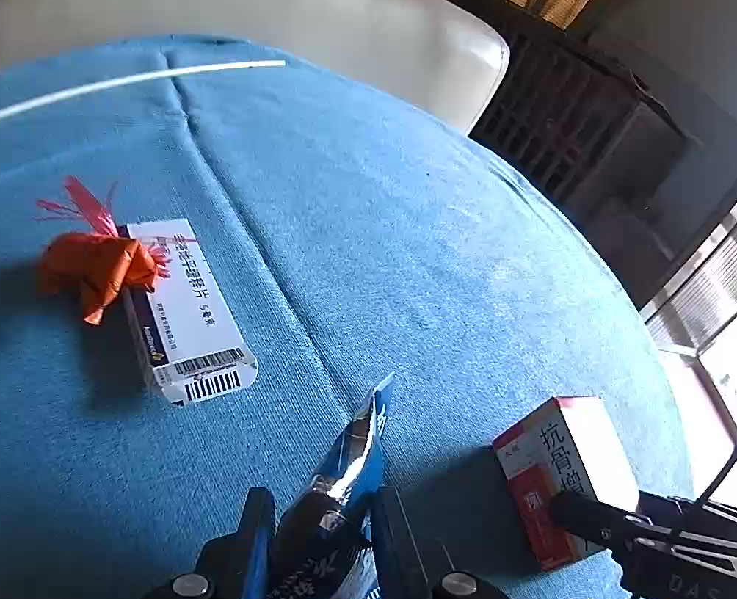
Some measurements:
Could you estimate how far the crumpled blue foil packet seen at (x=326, y=542) is from the camera, in cm?
10 centimetres
I need to know which is nearer the camera, the orange wrapper seen at (x=95, y=267) or the thin white rod seen at (x=62, y=96).
the orange wrapper
What distance is pixel (x=404, y=9) from the camera at, in cm?
68 centimetres
the depth at the white medicine box seen at (x=190, y=311), in cm?
21 centimetres
Find the distance between the thin white rod seen at (x=62, y=96) and the crumpled blue foil packet seen at (x=326, y=542). (Unit: cm)
52 centimetres
whats closer to the camera pixel (x=49, y=534) or pixel (x=345, y=595)
pixel (x=345, y=595)
Which of these is closer to the viewer: pixel (x=586, y=134) or pixel (x=3, y=279)?
pixel (x=3, y=279)
How far is pixel (x=589, y=136) from me, looking through this camera, in cm?
174 centimetres
